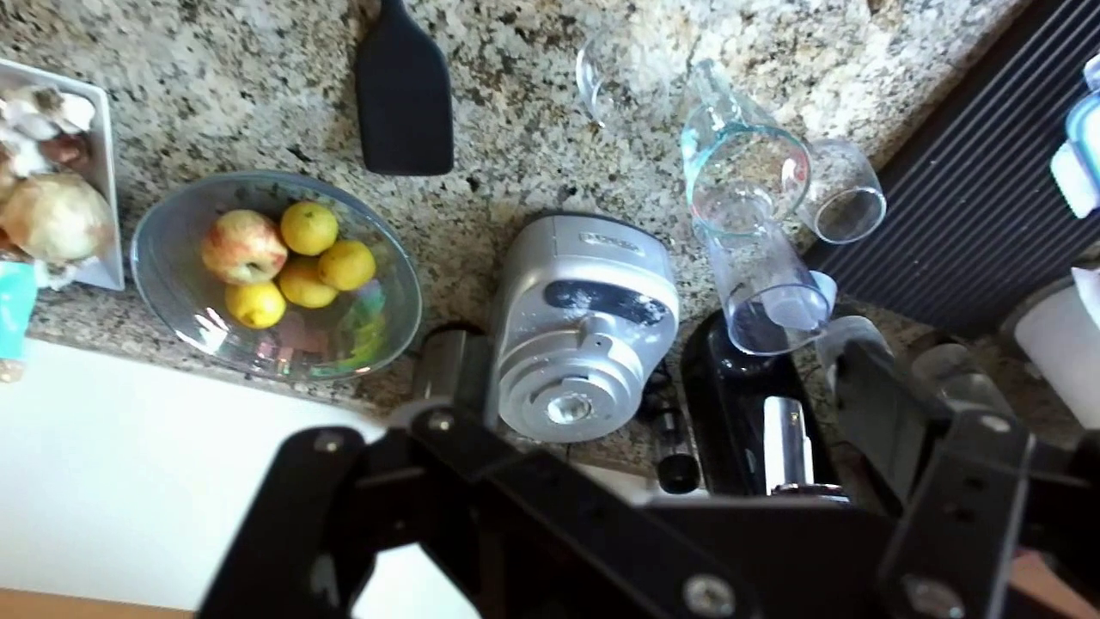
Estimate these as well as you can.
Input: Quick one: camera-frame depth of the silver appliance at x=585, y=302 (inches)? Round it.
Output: 26 in
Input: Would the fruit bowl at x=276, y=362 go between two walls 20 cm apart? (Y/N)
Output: N
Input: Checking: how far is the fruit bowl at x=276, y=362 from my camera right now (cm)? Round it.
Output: 73 cm
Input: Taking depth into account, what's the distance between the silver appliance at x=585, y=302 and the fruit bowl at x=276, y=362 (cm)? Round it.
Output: 37 cm
